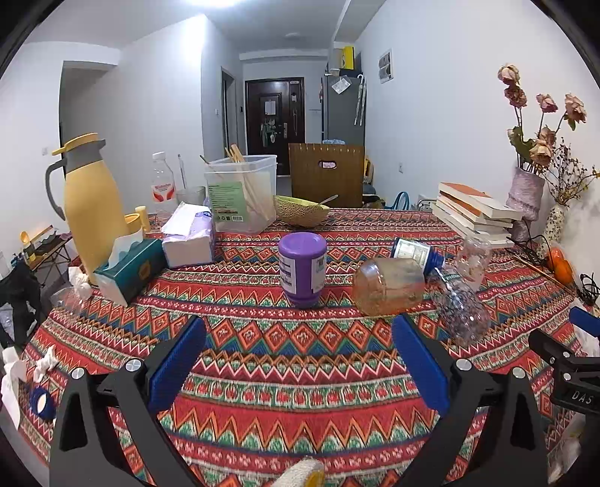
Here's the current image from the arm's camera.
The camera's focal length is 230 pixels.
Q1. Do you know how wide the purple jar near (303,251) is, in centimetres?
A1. 5.9 cm

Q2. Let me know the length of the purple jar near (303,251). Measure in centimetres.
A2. 10.6 cm

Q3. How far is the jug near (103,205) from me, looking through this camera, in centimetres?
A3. 32.1 cm

